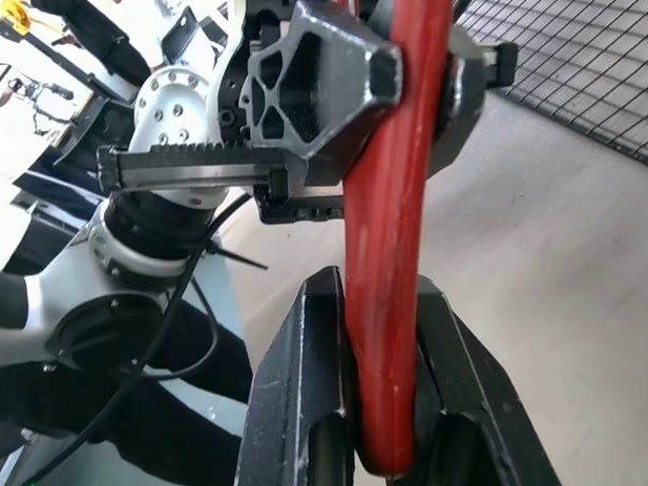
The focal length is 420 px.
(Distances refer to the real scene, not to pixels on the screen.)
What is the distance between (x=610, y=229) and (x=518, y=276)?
0.042 metres

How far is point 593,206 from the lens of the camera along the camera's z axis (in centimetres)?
18.6

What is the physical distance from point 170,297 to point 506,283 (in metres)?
0.194

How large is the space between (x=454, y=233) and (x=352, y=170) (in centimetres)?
18.1

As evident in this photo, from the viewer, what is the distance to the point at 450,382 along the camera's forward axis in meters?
0.061

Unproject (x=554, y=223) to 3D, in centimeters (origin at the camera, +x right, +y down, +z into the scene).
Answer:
(10.7, -0.9, 19.4)

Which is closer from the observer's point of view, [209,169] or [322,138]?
[322,138]

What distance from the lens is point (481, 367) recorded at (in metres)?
0.064

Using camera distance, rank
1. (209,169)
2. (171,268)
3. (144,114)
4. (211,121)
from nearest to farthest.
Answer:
(209,169) → (211,121) → (144,114) → (171,268)

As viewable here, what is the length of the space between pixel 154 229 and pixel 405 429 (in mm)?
202

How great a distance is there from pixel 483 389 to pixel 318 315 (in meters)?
0.028

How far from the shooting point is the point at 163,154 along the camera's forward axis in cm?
11.3

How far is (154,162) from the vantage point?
11.2 cm

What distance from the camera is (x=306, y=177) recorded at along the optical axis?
0.070m

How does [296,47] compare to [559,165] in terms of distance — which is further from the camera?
[559,165]

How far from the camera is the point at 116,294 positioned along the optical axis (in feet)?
0.784

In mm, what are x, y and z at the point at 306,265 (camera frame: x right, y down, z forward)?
(-12, 15, 283)

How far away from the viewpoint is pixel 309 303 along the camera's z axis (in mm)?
74

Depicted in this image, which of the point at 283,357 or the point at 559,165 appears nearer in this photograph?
the point at 283,357

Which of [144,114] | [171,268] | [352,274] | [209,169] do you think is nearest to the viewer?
[352,274]

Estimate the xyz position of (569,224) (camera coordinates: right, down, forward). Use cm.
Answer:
(11.2, -0.9, 18.9)

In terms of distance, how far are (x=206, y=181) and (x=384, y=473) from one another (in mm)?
87

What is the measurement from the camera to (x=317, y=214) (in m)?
0.136
